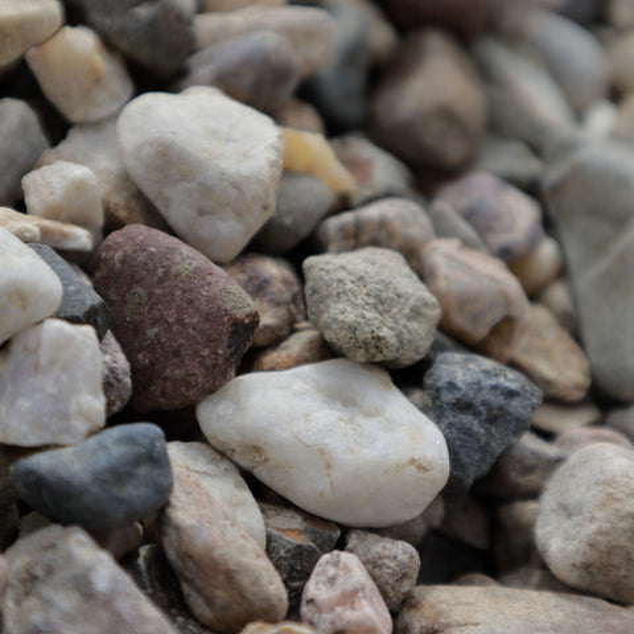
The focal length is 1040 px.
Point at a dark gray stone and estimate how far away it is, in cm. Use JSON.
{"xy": [99, 478], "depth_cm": 11.2}
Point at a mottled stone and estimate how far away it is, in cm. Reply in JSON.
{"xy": [171, 320], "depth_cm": 12.7}
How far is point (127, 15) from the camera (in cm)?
14.6
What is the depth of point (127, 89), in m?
0.151
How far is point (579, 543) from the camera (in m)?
0.130
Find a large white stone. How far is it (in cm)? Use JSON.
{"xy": [332, 441], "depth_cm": 12.7}
